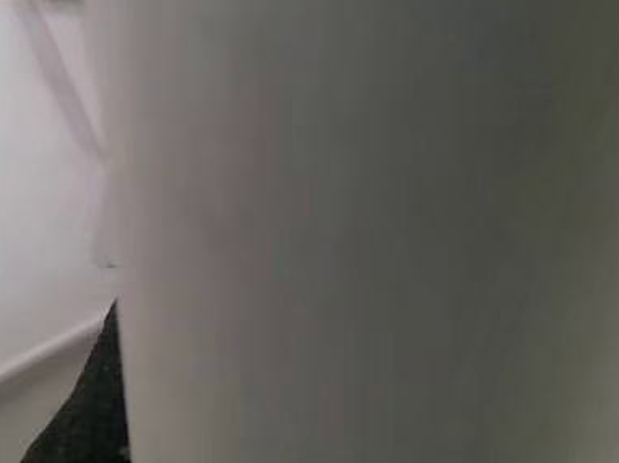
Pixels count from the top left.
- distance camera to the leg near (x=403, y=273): 5.5 centimeters
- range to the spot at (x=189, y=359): 5.8 centimeters
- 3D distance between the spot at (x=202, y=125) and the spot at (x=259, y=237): 1.0 centimeters
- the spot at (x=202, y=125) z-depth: 5.2 centimeters
